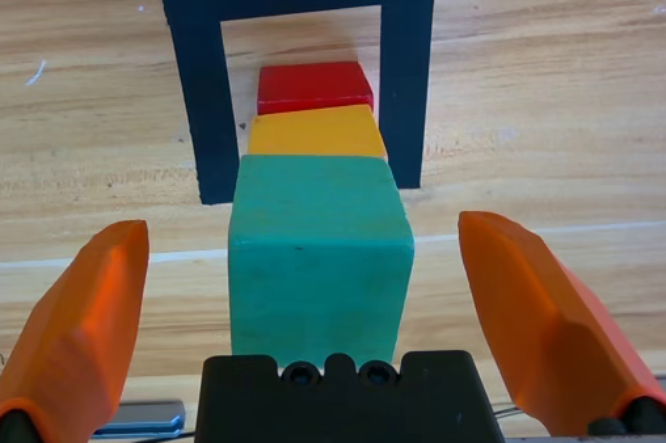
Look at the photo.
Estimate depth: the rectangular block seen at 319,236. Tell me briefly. The rectangular block seen at 319,236 sits 11.0 centimetres from the camera.
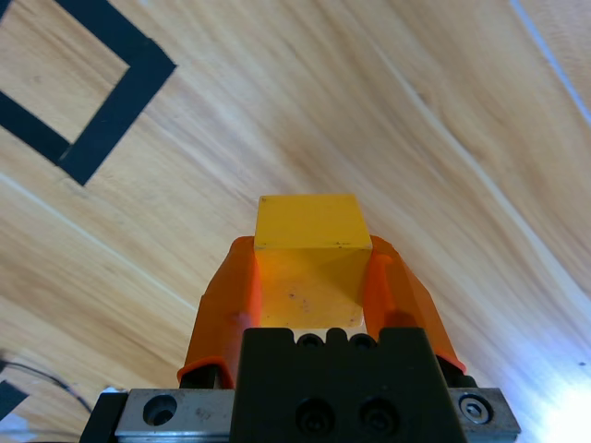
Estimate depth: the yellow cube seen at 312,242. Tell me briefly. The yellow cube seen at 312,242 sits 12.9 centimetres from the camera.
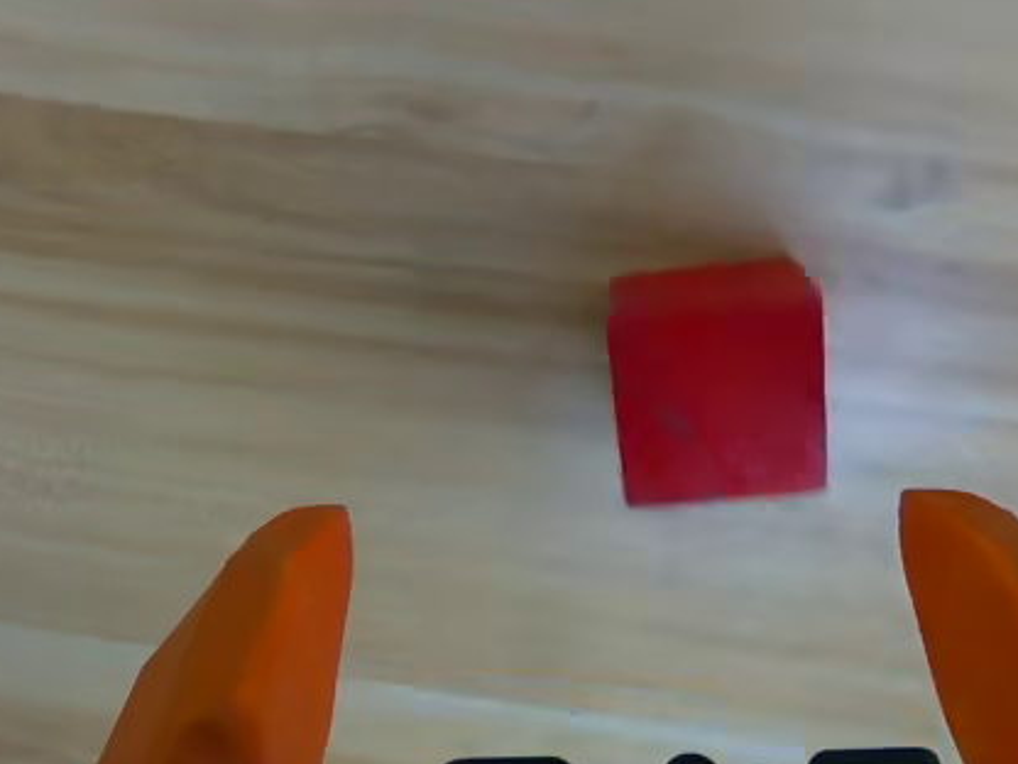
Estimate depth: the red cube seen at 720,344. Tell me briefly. The red cube seen at 720,344 sits 17.7 centimetres from the camera.
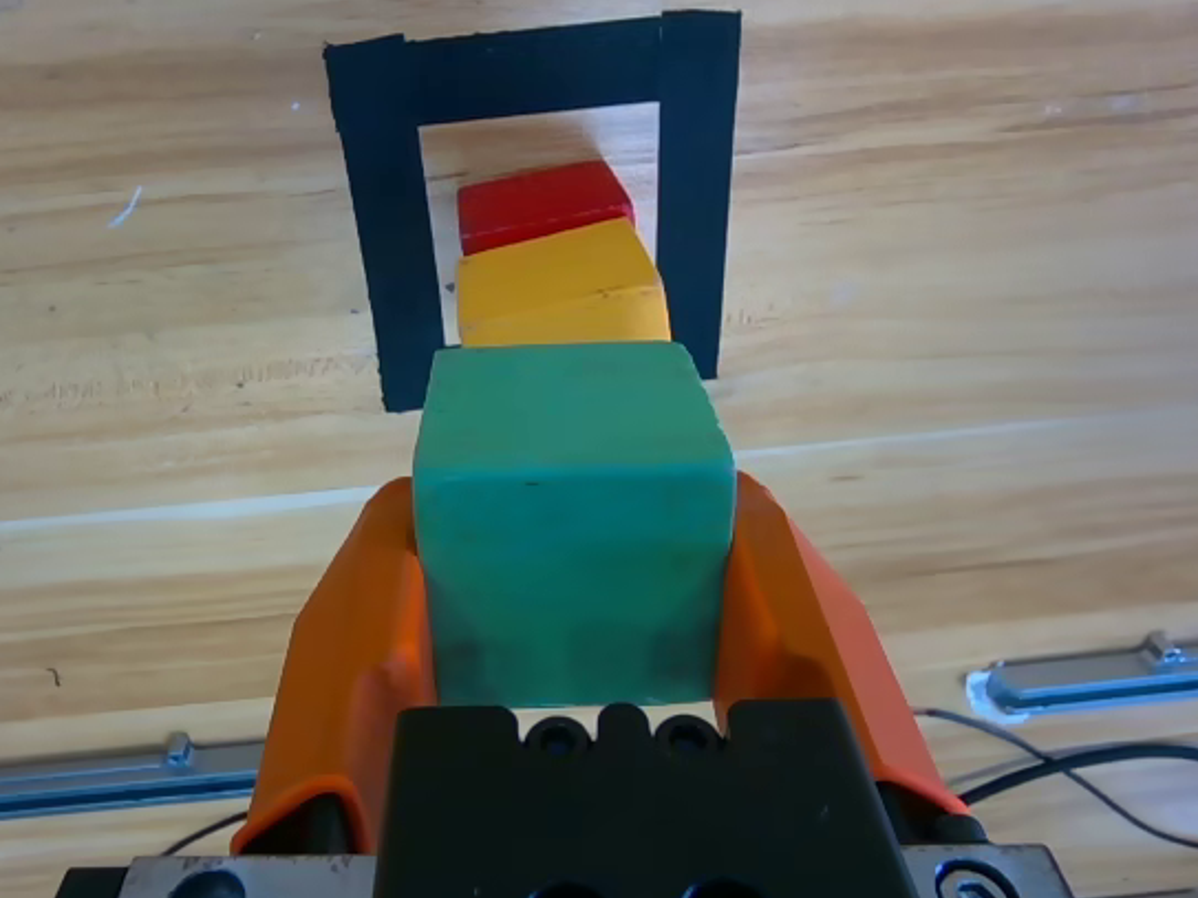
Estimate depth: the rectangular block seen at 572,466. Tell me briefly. The rectangular block seen at 572,466 sits 10.6 centimetres from the camera.
